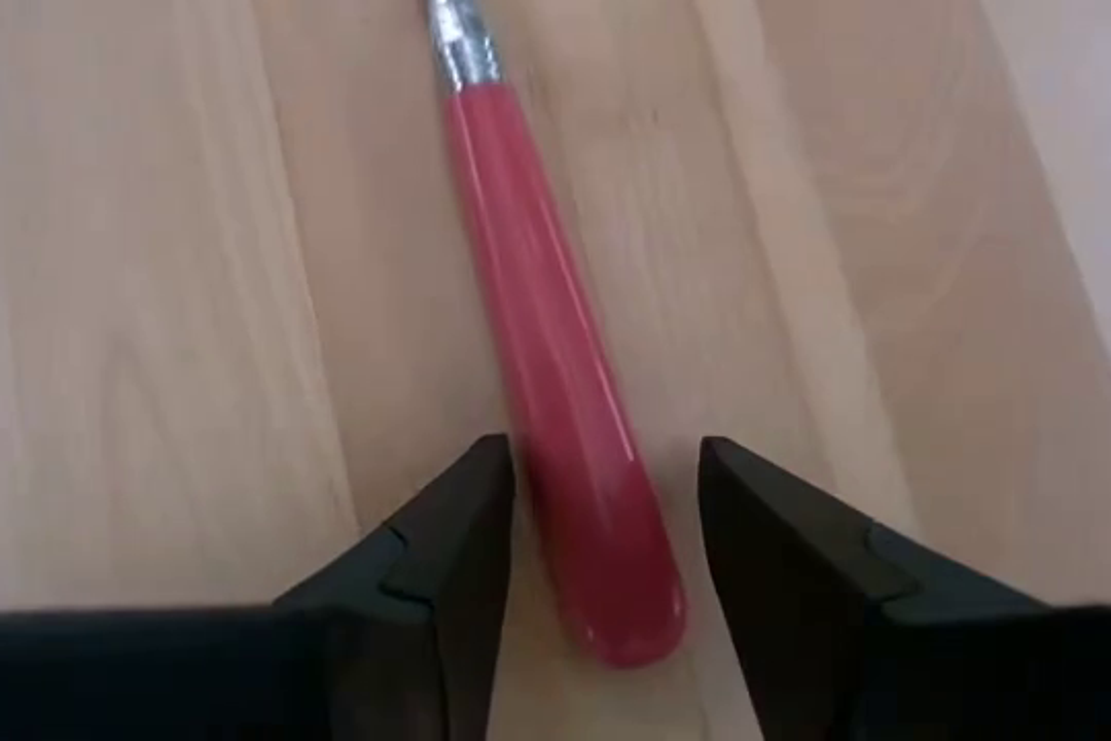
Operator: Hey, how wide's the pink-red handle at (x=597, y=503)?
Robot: 1.6 centimeters.
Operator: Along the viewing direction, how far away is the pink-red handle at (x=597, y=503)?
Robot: 10.2 centimeters.
